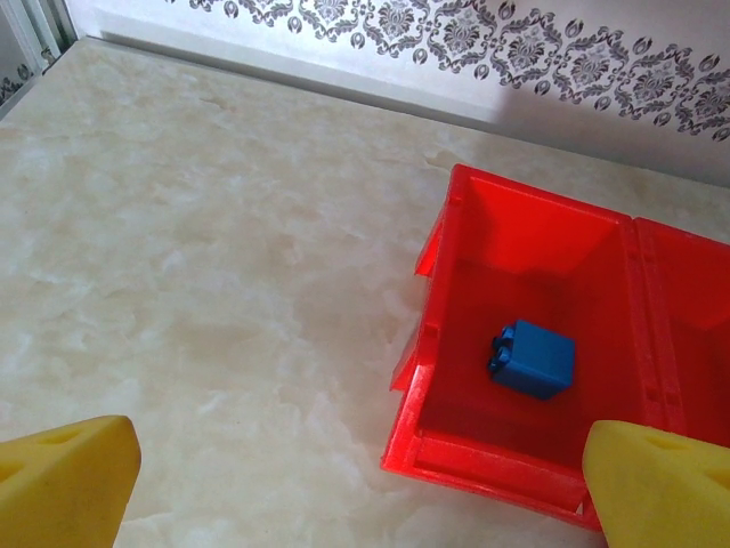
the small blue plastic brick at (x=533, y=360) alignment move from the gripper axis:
10.4 centimeters right; 9.1 centimeters down
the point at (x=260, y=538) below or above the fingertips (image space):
below
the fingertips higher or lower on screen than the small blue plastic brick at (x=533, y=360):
lower
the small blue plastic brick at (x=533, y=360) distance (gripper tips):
20.5 centimeters
